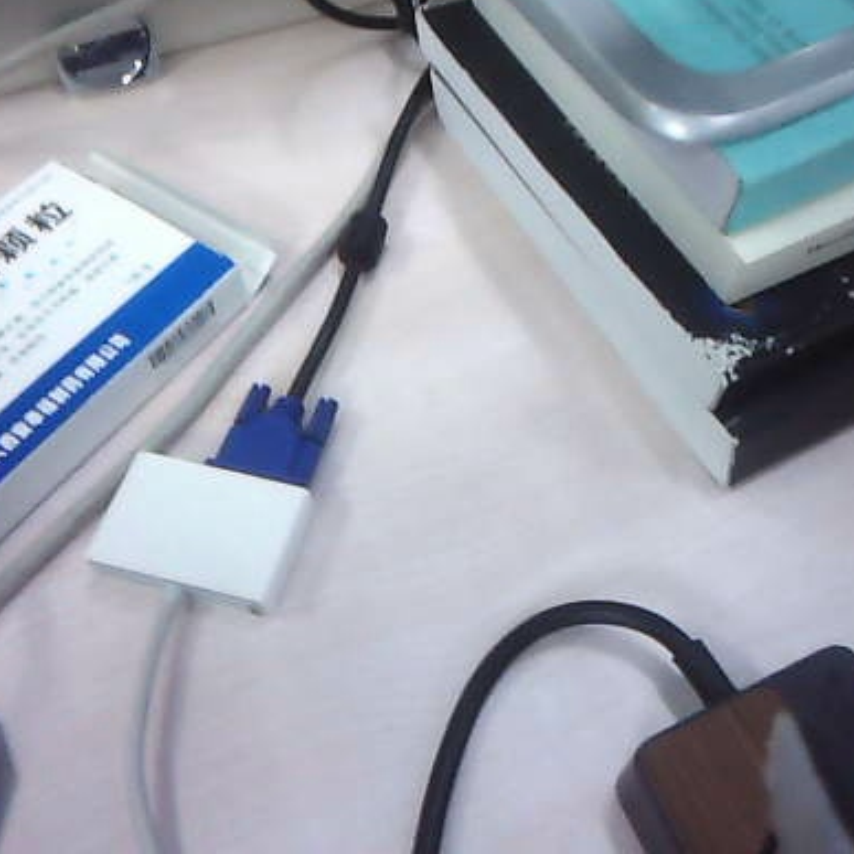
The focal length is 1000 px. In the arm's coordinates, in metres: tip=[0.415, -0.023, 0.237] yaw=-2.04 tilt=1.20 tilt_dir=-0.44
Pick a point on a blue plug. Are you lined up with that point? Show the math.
Blue plug: pixel (274, 440)
Spot straight below the gripper: below the picture
Offset right in the picture ≈ -0.072 m
Offset up in the picture ≈ 0.155 m
Picture right, in the arm's axes = (cos(yaw), sin(yaw)) = (cos(-2.04), sin(-2.04)) = (-0.452, -0.892)
Picture up, in the arm's axes = (-sin(yaw), cos(yaw)) = (0.892, -0.452)
Move = offset right × picture right + offset up × picture up = -0.072 × (-0.452, -0.892) + 0.155 × (0.892, -0.452) = (0.171, -0.006) m
Goal = tip + move = (0.415, -0.023) + (0.171, -0.006) = (0.586, -0.029) m
Distance to move = √(0.171² + (-0.006)²) = 0.171 m
Lined up (within 0.02 m)? 0.171 ≥ 0.02, so no
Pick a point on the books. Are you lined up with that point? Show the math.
Books: pixel (795, 171)
Spot straight below the gripper: below the picture
Offset right in the picture ≈ 0.096 m
Offset up in the picture ≈ 0.204 m
Picture right, in the arm's axes = (cos(yaw), sin(yaw)) = (cos(-2.04), sin(-2.04)) = (-0.452, -0.892)
Picture up, in the arm's axes = (-sin(yaw), cos(yaw)) = (0.892, -0.452)
Move = offset right × picture right + offset up × picture up = 0.096 × (-0.452, -0.892) + 0.204 × (0.892, -0.452) = (0.139, -0.178) m
Goal = tip + move = (0.415, -0.023) + (0.139, -0.178) = (0.554, -0.201) m
Distance to move = √(0.139² + (-0.178)²) = 0.226 m
Lined up (within 0.02 m)? 0.226 ≥ 0.02, so no
